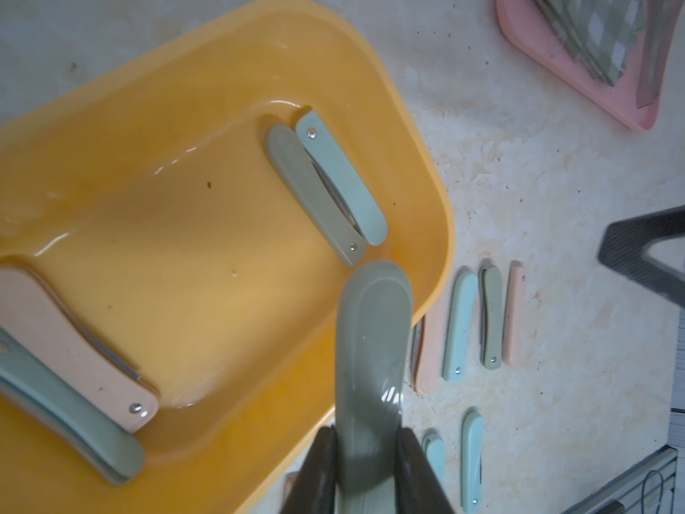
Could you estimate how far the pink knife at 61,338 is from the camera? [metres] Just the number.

0.15

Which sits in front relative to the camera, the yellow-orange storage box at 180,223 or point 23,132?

point 23,132

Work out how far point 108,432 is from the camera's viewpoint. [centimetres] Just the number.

15

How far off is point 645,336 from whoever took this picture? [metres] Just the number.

0.44

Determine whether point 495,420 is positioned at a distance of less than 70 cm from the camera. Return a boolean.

true

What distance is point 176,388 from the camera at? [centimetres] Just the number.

18

